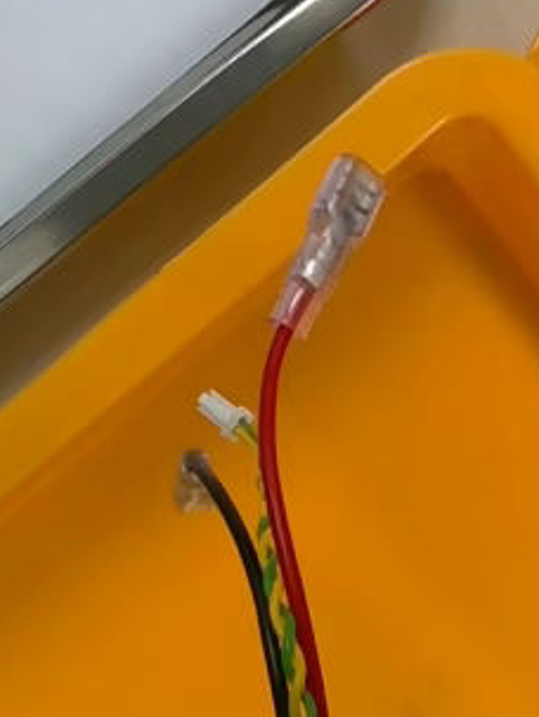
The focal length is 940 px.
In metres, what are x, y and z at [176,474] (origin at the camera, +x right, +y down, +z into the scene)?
(-0.028, 0.036, 0.284)

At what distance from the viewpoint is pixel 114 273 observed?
0.279 meters

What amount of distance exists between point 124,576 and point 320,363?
3.54 inches

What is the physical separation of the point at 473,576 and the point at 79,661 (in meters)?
0.127

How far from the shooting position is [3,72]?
0.274m

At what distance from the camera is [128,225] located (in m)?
0.278

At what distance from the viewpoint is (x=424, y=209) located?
0.896ft

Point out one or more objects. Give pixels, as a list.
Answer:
- black cable (263, 599)

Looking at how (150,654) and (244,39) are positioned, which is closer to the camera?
(244,39)

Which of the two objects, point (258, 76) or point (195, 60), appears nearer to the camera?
point (258, 76)

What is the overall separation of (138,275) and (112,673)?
0.125m

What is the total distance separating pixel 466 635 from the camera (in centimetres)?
28.4

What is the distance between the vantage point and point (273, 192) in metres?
0.210

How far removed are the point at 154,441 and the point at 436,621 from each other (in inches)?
4.07

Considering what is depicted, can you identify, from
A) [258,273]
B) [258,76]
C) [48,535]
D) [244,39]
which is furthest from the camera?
[48,535]

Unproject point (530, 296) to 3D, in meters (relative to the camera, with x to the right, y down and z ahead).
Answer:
(0.077, -0.018, 0.274)

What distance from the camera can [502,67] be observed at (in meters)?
0.204

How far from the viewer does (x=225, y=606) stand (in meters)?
0.287
